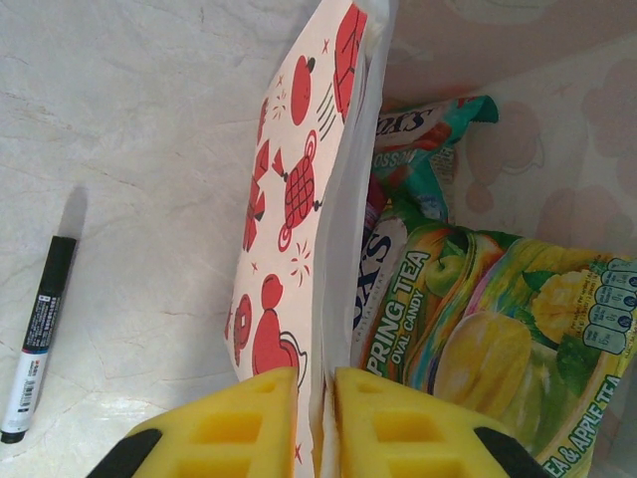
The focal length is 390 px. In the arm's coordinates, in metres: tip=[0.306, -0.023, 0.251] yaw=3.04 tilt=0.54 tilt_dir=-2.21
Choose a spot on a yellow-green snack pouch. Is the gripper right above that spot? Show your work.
Yellow-green snack pouch: at (514, 328)
Where the gripper would land: (316, 388)
Offset right in the image ≈ 0.095 m
Offset up in the image ≈ 0.000 m
Image right, in the arm's axes = (cos(yaw), sin(yaw)) = (cos(3.04), sin(3.04)) = (-0.995, 0.101)
Image up, in the arm's axes = (-sin(yaw), cos(yaw)) = (-0.101, -0.995)
Move = offset right × image right + offset up × image up = 0.095 × (-0.995, 0.101) + 0.000 × (-0.101, -0.995) = (-0.095, 0.010) m
New position = tip + move = (0.306, -0.023) + (-0.095, 0.010) = (0.211, -0.013) m
Length of the move = √((-0.095)² + 0.010²) = 0.096 m
Lined up (within 0.02 m)? 0.096 ≥ 0.02, so no
